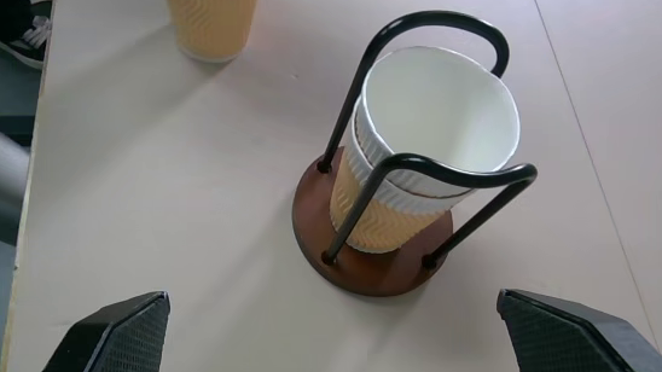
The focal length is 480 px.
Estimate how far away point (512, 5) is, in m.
0.416
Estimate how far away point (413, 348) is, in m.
0.284
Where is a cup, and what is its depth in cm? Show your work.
Pixel: (210, 0)
Opposite edges: (172, 15), (253, 15)
Size in pixels = 253 − 172 = 81 px
Actual size ≈ 5.3 cm
Depth = focal length × actual size / size in pixels = 480 × 5.3 / 81 = 31.4 cm
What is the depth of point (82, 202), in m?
0.283
